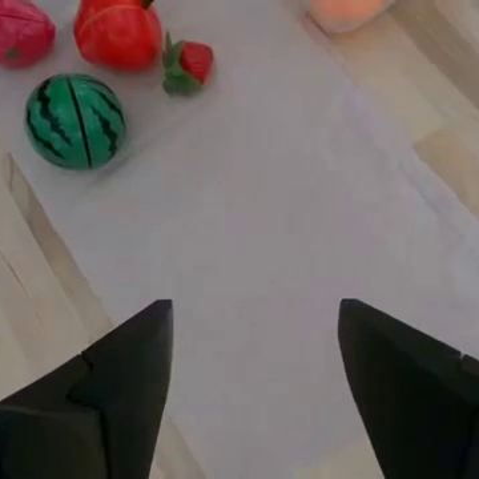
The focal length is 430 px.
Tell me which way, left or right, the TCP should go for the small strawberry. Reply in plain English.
It's left for the small strawberry.
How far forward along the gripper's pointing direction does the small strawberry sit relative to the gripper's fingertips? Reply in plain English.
About 21.7 cm, forward only.
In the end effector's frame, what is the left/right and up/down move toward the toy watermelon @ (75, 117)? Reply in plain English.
Approximately 9.9 cm left and 3.5 cm up.
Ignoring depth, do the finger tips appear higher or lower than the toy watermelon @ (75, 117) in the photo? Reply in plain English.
In the photo, the finger tips appear lower than the toy watermelon @ (75, 117).
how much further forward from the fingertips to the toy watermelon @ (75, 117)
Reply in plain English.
About 17.3 cm, forward only.
